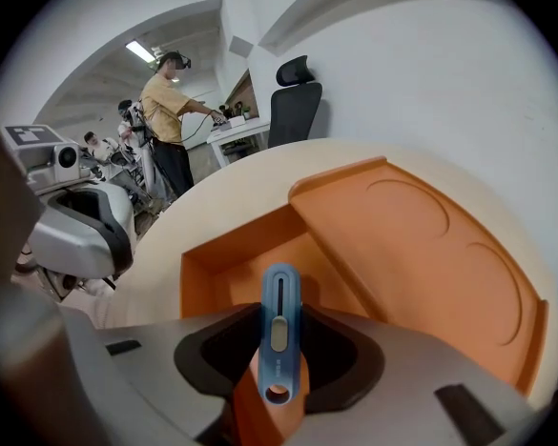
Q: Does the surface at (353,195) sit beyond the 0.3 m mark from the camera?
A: No
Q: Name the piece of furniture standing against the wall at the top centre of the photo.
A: an office chair
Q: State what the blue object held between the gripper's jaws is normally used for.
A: cutting things, such as opening packages
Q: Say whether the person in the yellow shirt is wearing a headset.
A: yes, a headset
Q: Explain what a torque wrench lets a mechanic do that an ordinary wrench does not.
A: It lets them tighten a bolt to a specific, measured torque.
